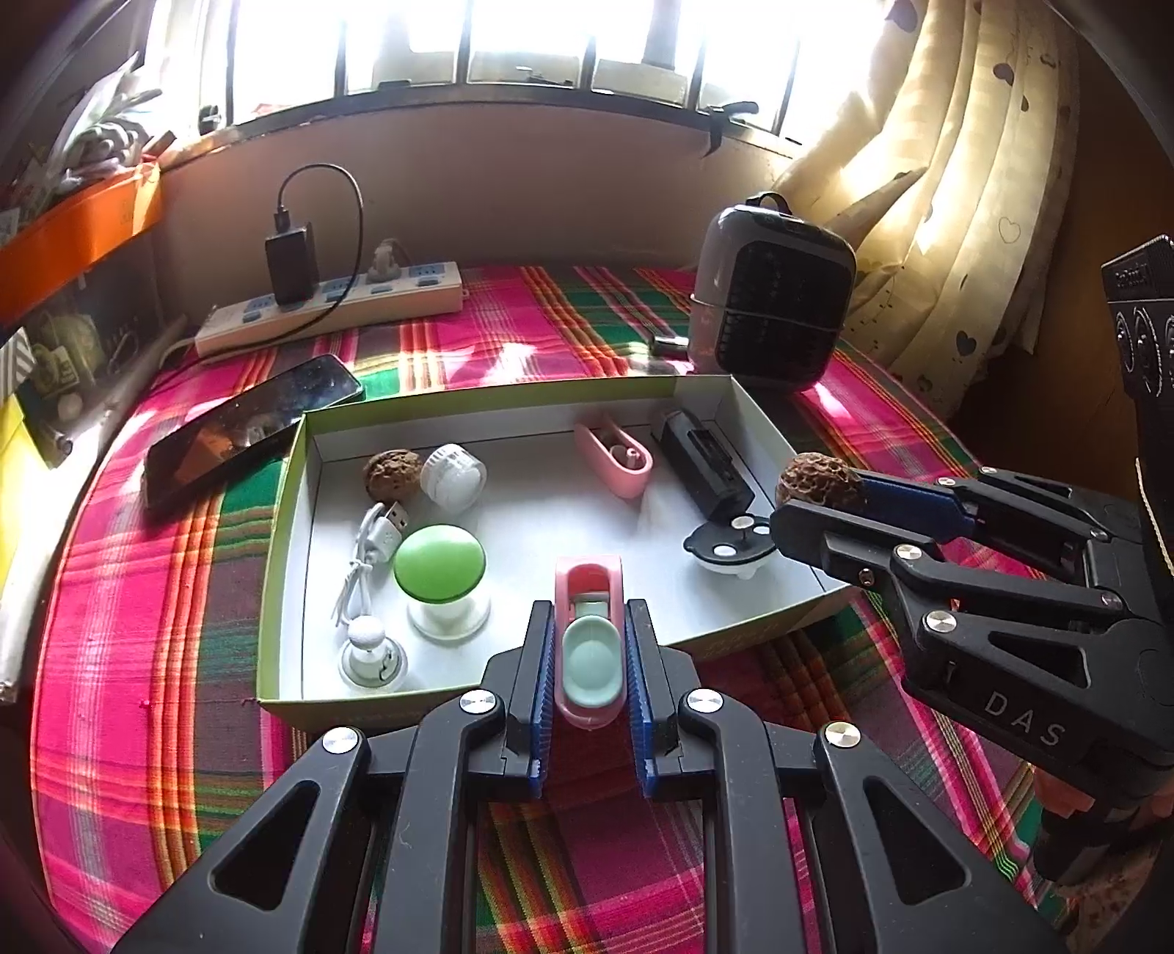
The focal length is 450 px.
Prompt: Two claims: the black phone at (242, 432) is to the left of the white cap at (454, 475), or the black phone is to the right of the white cap at (454, 475), from the camera's view. Which direction appears in the true claim: right or left?
Response: left

Prompt: Copying the photo's arrangement of the black phone and the white power strip onto a shelf, which side would the black phone occupy, left or right?
Response: left

Prompt: If a second camera were placed far out along the first camera's view direction, facing back at it, which object would it see as more distant, the white cap at (454, 475) or the white power strip?
Response: the white cap

